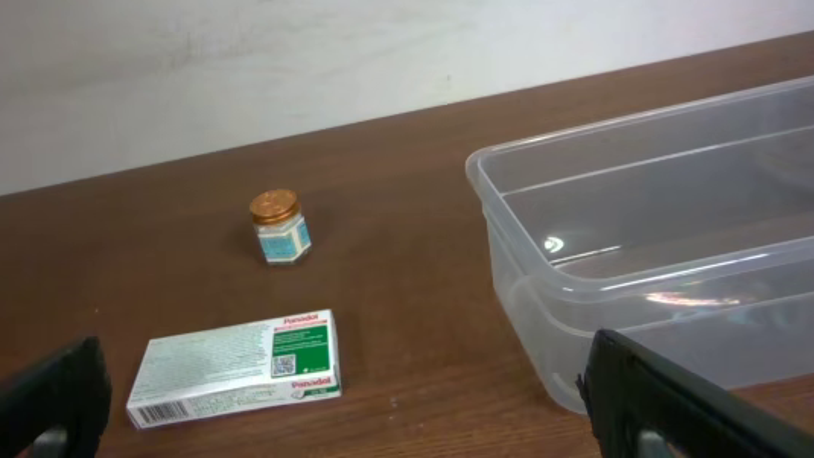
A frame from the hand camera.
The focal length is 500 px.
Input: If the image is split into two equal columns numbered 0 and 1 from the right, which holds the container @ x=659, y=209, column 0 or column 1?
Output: column 0
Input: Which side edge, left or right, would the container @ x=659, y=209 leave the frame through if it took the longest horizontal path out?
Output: left
